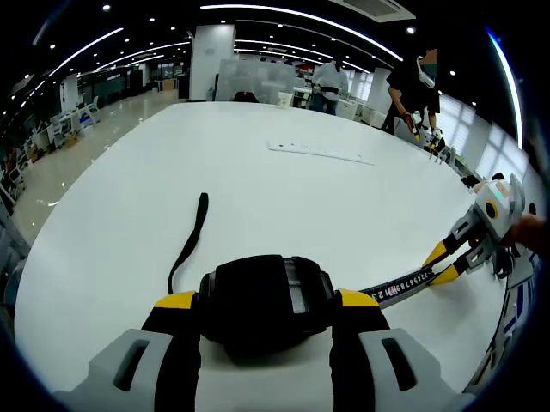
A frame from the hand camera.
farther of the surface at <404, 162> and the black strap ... The surface at <404, 162>.
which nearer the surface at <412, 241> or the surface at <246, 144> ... The surface at <412, 241>.
